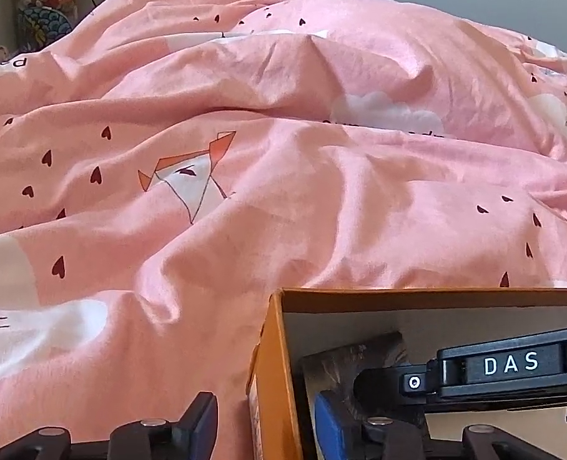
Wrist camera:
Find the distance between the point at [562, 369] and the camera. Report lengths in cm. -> ~13.5 cm
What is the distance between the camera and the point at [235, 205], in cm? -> ~34.1 cm
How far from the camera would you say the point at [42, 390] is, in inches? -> ~6.9 in
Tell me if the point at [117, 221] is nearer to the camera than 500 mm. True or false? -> true
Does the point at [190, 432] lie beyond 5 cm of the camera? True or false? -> true
